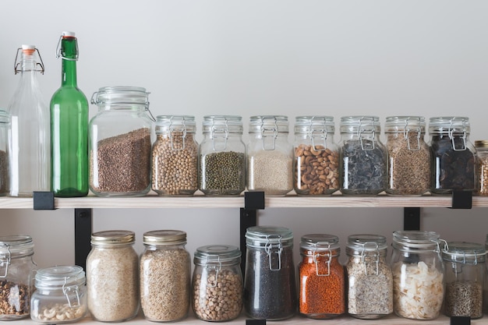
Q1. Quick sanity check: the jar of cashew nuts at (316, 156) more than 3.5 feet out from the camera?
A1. Yes

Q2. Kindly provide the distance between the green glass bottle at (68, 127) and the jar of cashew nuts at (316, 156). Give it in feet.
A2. 1.6 feet

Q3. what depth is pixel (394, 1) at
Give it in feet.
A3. 6.0 feet

